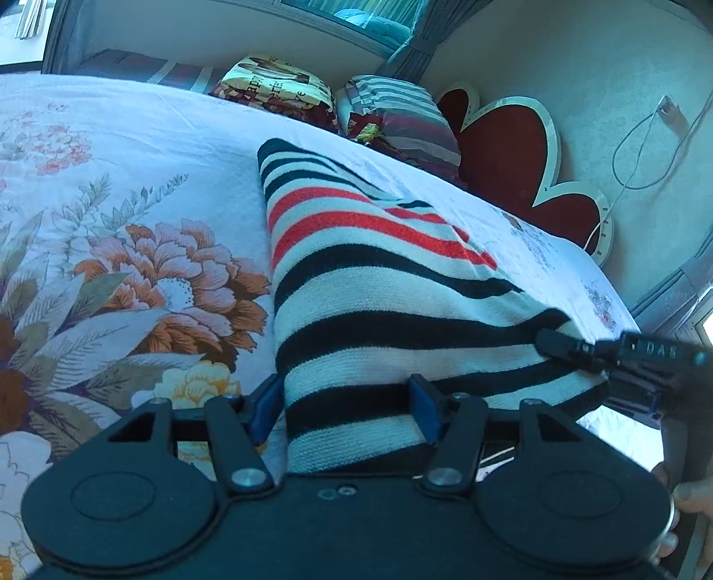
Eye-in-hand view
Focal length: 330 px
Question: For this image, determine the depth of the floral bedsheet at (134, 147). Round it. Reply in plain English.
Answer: 24 centimeters.

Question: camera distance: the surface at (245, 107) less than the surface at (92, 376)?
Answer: No

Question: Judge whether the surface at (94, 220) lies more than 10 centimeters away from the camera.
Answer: Yes

